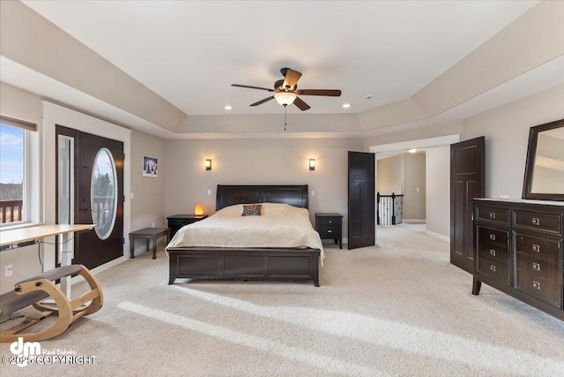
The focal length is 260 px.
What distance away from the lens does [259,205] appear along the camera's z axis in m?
5.55

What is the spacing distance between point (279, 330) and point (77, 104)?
3996 mm

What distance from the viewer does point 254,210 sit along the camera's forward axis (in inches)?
211

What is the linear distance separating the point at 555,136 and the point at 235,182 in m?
5.45

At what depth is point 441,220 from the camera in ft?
21.8

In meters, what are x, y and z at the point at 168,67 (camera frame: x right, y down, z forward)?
(-1.49, -1.59, 3.38)

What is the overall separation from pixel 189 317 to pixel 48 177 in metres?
2.63

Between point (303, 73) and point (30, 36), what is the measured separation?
2.88 meters

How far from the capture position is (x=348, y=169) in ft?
18.8

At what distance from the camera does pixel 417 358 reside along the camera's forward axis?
2139 millimetres

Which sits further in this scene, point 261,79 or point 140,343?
point 261,79

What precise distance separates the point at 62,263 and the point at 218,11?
3.34 metres

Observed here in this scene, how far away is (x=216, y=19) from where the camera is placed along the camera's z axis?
2404 millimetres

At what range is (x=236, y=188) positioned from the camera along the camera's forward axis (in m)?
6.12

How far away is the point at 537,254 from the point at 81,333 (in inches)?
181

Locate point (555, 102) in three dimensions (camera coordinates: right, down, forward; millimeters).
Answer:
(3201, -1000, 3000)

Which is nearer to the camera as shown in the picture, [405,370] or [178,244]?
[405,370]

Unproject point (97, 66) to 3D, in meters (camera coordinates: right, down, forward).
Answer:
(-2.23, -1.47, 3.10)

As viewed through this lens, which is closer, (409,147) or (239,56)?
(239,56)

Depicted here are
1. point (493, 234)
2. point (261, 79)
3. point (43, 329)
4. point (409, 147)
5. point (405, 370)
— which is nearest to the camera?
point (405, 370)

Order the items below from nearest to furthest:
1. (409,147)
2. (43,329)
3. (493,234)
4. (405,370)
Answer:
(405,370) < (43,329) < (493,234) < (409,147)

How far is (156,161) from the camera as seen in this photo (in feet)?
19.7

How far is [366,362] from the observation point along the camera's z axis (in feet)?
6.89
